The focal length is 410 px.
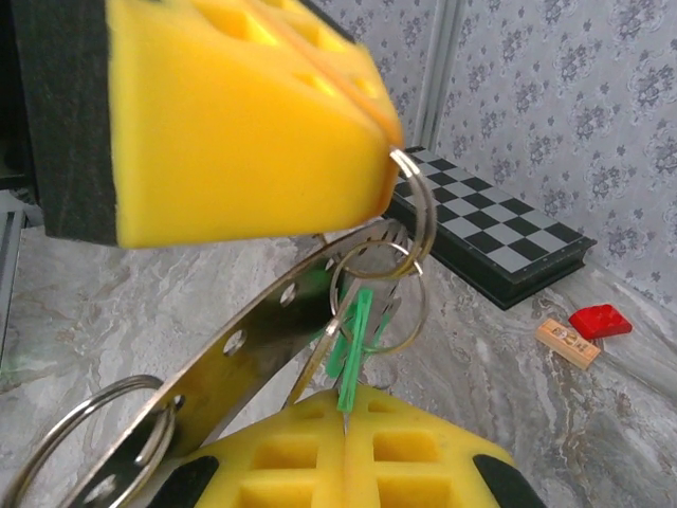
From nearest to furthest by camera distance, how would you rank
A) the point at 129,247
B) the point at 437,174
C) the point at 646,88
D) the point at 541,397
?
the point at 129,247
the point at 541,397
the point at 646,88
the point at 437,174

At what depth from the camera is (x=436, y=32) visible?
75.1cm

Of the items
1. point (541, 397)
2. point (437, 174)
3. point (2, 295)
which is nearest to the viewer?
point (541, 397)

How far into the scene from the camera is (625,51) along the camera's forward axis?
0.520 metres

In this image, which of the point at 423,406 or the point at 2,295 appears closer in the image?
the point at 423,406

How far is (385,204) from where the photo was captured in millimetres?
64

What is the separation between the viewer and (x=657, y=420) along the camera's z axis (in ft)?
1.276

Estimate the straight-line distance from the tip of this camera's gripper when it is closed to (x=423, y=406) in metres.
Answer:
0.321

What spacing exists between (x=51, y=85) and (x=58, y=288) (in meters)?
0.512

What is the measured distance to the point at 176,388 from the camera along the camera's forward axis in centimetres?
6.6

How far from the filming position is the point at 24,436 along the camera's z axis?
1.115ft

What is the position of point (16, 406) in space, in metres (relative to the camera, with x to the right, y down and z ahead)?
(-0.285, 0.134, 0.360)

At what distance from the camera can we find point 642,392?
41.4 cm

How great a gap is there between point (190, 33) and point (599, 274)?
0.642 meters

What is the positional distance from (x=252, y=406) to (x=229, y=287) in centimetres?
17.0

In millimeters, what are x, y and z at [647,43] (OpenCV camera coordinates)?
(374, -256, 497)

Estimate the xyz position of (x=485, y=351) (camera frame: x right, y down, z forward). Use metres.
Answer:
(0.156, 0.105, 0.444)

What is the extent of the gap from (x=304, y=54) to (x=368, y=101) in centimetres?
1.2

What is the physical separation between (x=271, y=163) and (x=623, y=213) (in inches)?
25.58

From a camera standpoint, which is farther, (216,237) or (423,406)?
(423,406)

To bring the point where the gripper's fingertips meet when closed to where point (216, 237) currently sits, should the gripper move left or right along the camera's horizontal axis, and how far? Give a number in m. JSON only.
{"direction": "left", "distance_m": 0.019}

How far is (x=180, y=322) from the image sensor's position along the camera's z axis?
0.451 meters

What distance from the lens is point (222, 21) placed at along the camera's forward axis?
60 millimetres

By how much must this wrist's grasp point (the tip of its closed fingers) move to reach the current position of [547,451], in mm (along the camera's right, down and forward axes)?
(180, 137, 264)

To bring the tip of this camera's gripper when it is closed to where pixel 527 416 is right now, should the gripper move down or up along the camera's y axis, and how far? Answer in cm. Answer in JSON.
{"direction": "down", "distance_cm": 11.6}

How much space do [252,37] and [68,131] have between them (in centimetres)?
3.1

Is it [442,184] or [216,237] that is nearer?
[216,237]
